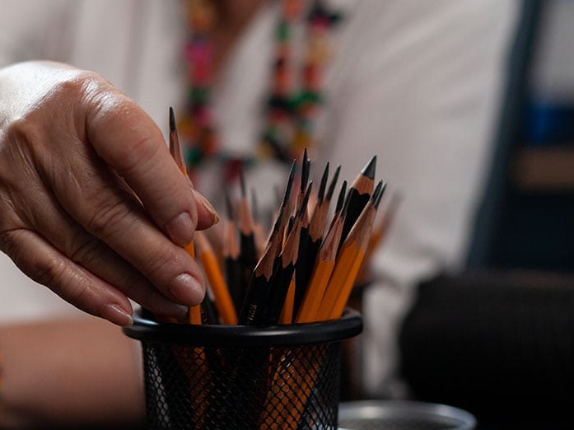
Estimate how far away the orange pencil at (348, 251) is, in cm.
42.5
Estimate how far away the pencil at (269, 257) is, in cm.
40.9
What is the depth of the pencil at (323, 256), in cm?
41.6
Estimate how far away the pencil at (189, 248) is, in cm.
40.8
